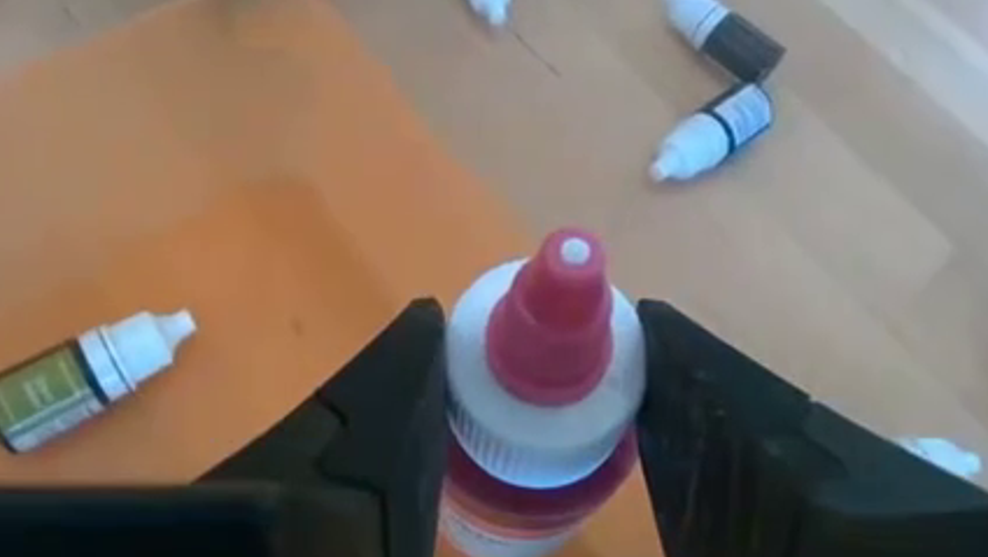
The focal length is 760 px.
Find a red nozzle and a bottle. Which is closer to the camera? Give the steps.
Red nozzle: at (551, 315), depth ≈ 8.2 cm
Bottle: at (54, 390), depth ≈ 17.3 cm
Comparison: 8.2 < 17.3
Answer: red nozzle
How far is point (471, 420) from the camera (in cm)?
9.0
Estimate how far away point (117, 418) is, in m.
0.188
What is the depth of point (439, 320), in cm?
9.7
